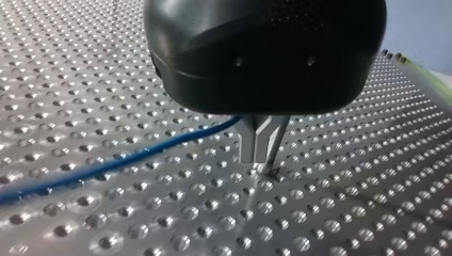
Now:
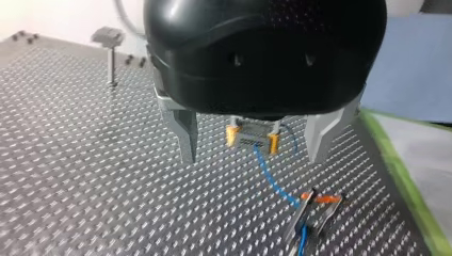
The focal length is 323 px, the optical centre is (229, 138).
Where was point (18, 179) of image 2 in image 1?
out of view
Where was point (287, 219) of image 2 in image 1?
hidden
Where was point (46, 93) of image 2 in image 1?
out of view
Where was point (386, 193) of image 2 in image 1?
[446, 116]
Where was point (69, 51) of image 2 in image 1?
out of view
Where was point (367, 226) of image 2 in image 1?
[422, 135]
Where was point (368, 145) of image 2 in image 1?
[419, 81]
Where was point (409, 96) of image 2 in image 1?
out of view
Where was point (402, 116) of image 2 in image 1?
out of view
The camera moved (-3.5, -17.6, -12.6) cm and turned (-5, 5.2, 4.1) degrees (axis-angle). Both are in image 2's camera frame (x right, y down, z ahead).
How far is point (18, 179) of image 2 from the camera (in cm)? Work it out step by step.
Same point in image 1: out of view, so can't triangulate
Estimated depth ≈ 40.4 cm
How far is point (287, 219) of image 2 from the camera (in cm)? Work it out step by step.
Same point in image 1: hidden, so can't triangulate
Estimated depth ≈ 45.6 cm
